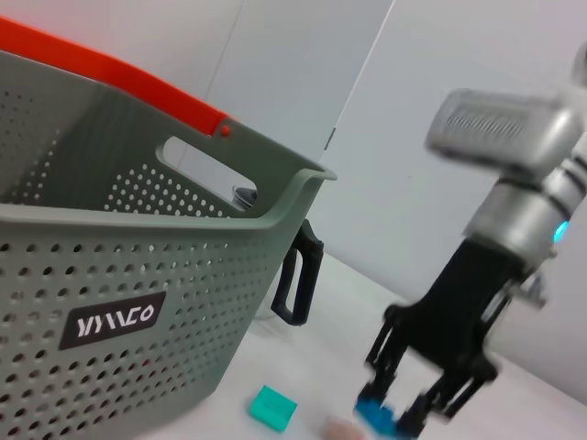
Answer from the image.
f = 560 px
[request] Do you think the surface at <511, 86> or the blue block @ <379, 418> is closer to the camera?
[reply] the blue block @ <379, 418>
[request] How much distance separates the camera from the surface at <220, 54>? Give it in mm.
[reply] 633 mm
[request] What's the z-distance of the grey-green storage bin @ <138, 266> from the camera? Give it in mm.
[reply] 260 mm
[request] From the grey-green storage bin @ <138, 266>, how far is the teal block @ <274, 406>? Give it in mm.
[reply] 225 mm
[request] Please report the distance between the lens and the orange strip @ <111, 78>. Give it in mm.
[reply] 490 mm
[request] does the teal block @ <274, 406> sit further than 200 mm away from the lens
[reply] yes
